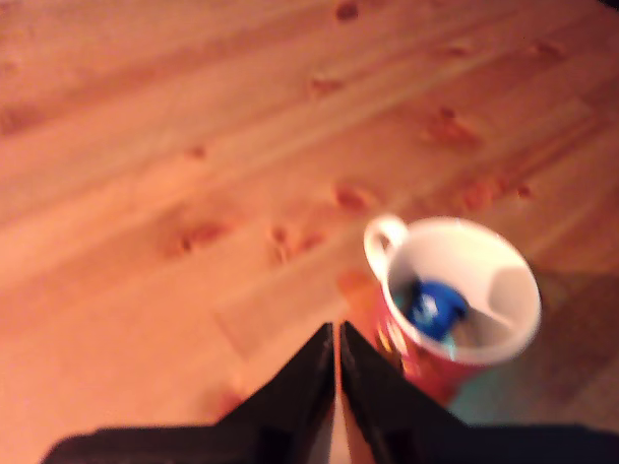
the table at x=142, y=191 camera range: 36.8 centimetres.
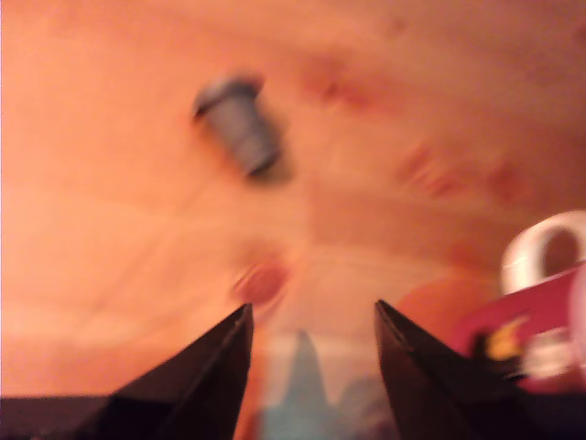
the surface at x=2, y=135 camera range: 18.2 centimetres.
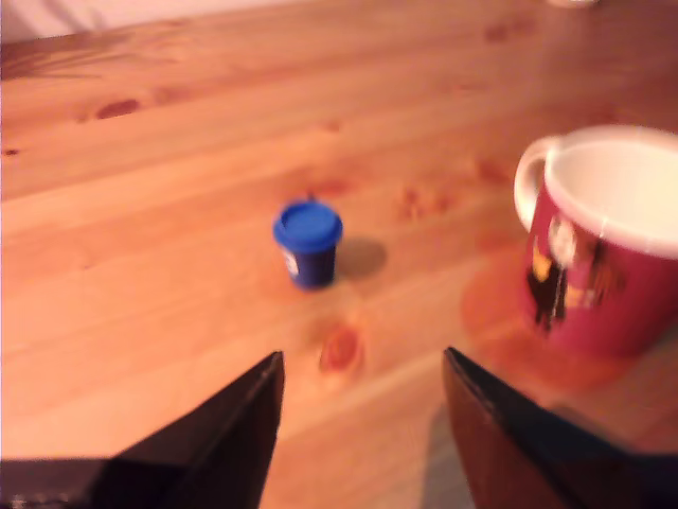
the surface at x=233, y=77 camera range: 47.0 centimetres.
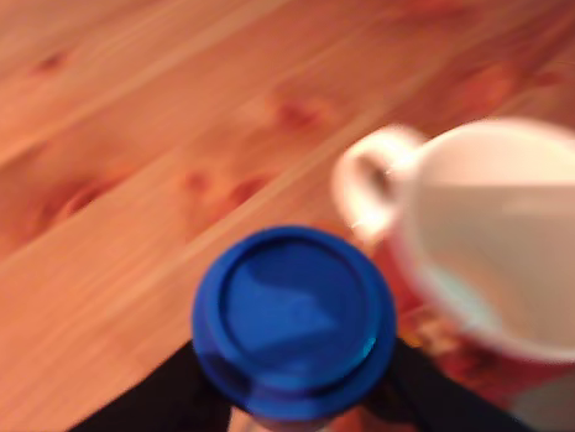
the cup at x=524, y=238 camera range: 21.7 centimetres.
